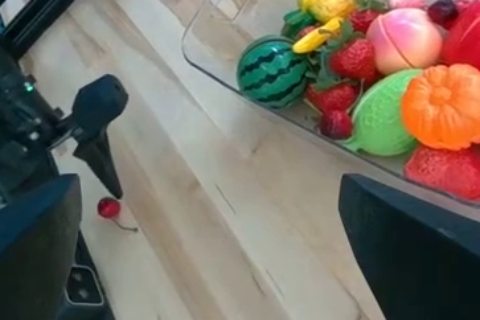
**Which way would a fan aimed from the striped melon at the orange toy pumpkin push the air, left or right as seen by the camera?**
Right.

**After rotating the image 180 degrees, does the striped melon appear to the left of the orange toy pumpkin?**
No.

